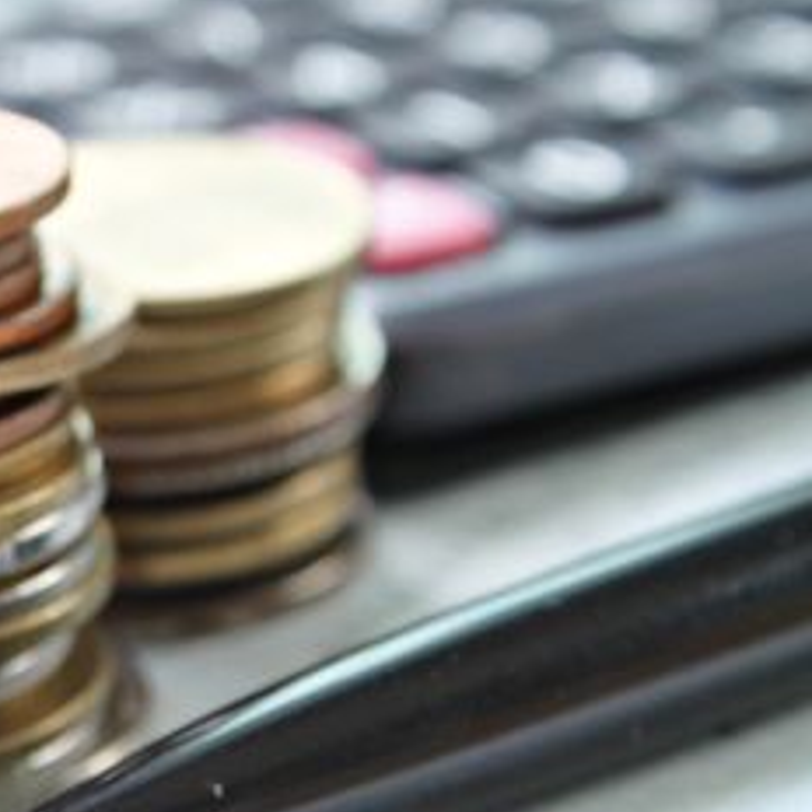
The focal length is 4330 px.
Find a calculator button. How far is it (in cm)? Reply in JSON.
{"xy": [575, 180], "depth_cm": 25.2}
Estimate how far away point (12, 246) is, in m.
0.20
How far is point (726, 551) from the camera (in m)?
0.21
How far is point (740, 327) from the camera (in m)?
0.25
